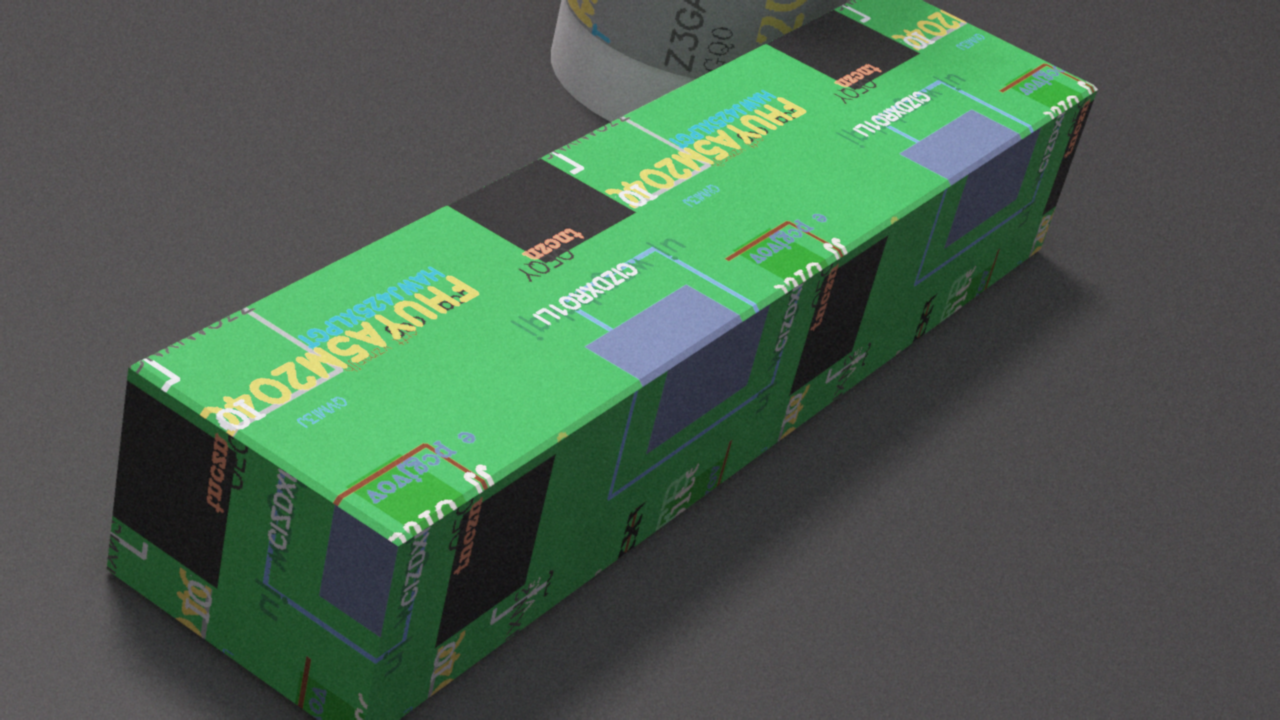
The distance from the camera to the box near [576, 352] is 34.8 centimetres.
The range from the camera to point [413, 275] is 35.6 centimetres.
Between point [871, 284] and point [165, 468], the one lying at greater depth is point [871, 284].
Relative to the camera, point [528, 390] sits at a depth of 33.8 centimetres.
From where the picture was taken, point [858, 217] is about 39.6 centimetres away.
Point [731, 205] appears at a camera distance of 39.0 centimetres.
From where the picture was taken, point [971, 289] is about 45.0 centimetres away.
